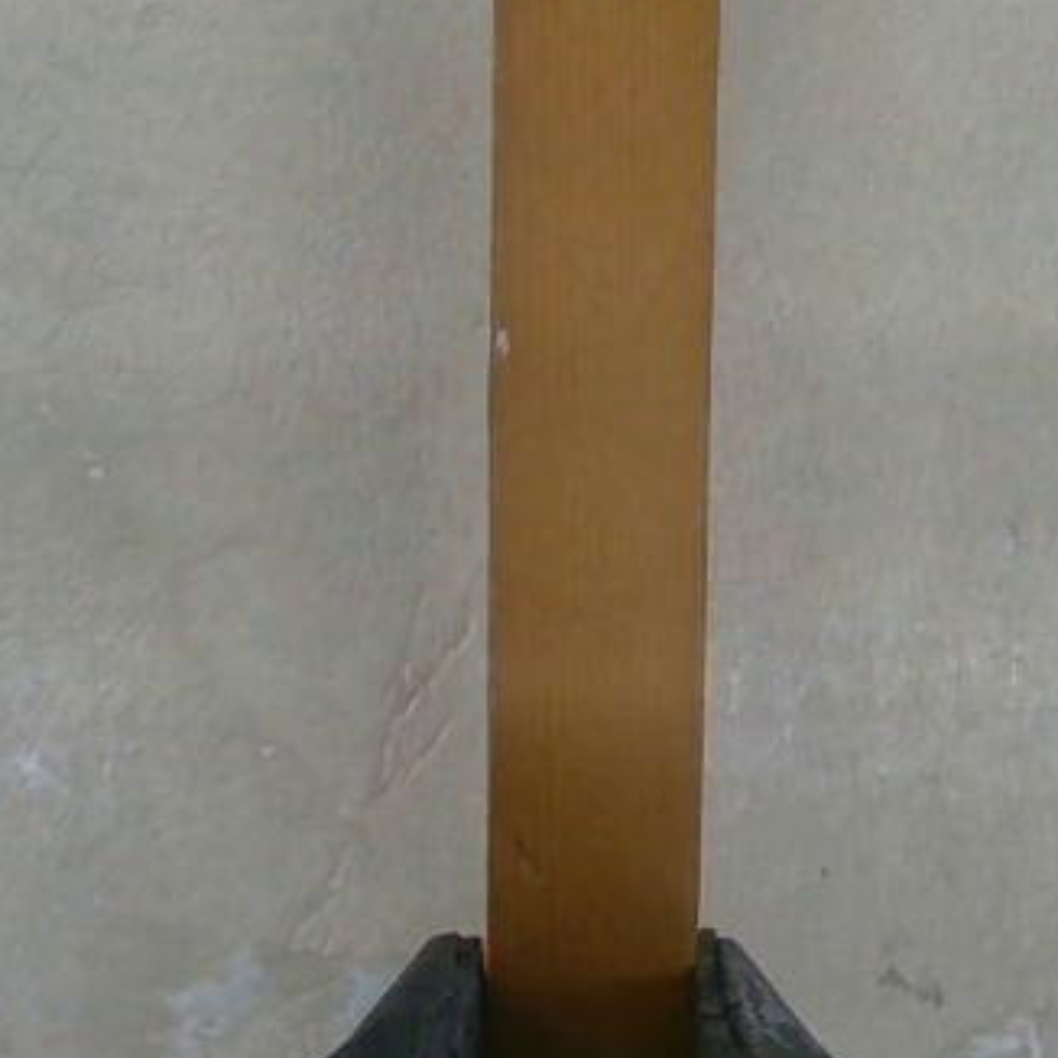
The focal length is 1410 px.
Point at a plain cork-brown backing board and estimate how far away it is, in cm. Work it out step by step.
Location: (631, 43)
Edges: (490, 707), (704, 711)
Apparent size = √((704 − 490)² + (711 − 707)²) = 214 px
Physical size ≈ 1.9 cm
Distance = focal length × physical size / apparent size = 1410 × 1.9 / 214 = 12.5 cm
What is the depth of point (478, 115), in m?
0.181
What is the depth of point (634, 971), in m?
0.125
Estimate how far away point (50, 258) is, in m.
0.174
